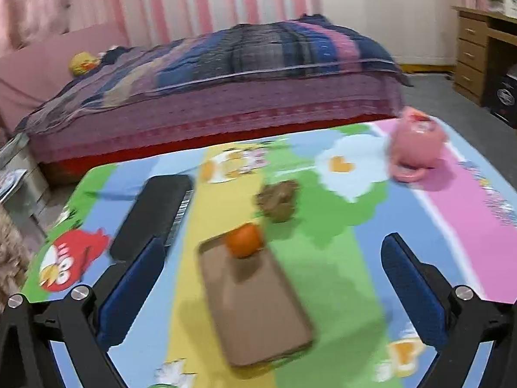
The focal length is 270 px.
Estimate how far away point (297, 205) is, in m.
0.322
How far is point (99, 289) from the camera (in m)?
0.066
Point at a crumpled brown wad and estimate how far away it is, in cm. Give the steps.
Pixel: (278, 200)
Endpoints: (255, 201), (296, 201)
Span in the image = 296 − 255 = 41 px
Physical span ≈ 4.5 cm
Depth = focal length × physical span ÷ span in the image = 270 × 4.5 ÷ 41 = 29.6 cm
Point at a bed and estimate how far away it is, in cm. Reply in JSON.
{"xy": [228, 78], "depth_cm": 101.9}
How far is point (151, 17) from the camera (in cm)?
256.0
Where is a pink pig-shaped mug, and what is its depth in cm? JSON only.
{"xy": [416, 147], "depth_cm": 31.2}
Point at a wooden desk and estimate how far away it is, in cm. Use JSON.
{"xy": [487, 52], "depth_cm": 132.7}
